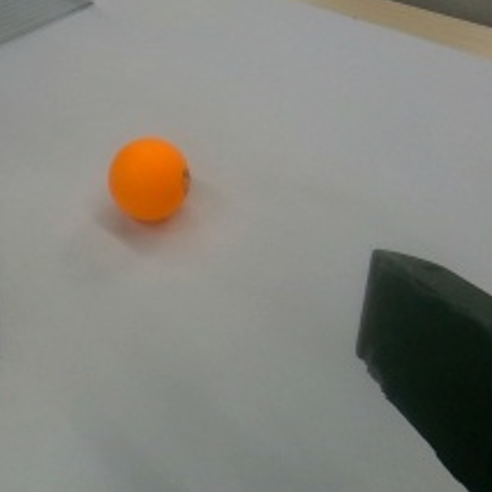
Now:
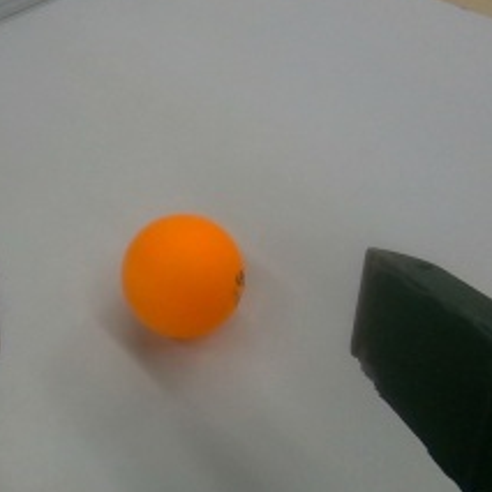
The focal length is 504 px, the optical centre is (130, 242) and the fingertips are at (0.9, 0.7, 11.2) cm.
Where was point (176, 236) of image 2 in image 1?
[144, 150]
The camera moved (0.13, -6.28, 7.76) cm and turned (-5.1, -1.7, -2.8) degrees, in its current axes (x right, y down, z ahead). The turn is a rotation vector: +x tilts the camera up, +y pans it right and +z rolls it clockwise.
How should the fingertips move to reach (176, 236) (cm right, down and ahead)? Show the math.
Match in image 1: (144, 150)
Lens distortion: small
Without the rotation = (144, 150) rotated by (5.1, 1.7, 2.8) degrees = (165, 104)
Disparity in y = 104 - 236 = -132 px
Pixels from centre = 104 - 242 = -138 px
Depth = (focal length * move down - pixels from centre * move ahead) / disparity = (504 * (-6.28) - (-138) * 7.76) / (-132) = (-3165.12 - (-1070.88)) / (-132) = -2094.24 / (-132) = 15.9 cm
Right of the camera = (x - centre x) * depth / focal length = (176 - 130) * 15.9 / 504 = 1.5 cm
Down from the camera = (y - centre y) * depth / focal length = (236 - 242) * 15.9 / 504 = -0.2 cm
From the fingertips = (right, down, depth) - fingertips = (1.5, -0.2, 15.9) - (0.9, 0.7, 11.2) = (0.6, -0.9, 4.7) cm
Would closing now pinch that exact spot? no
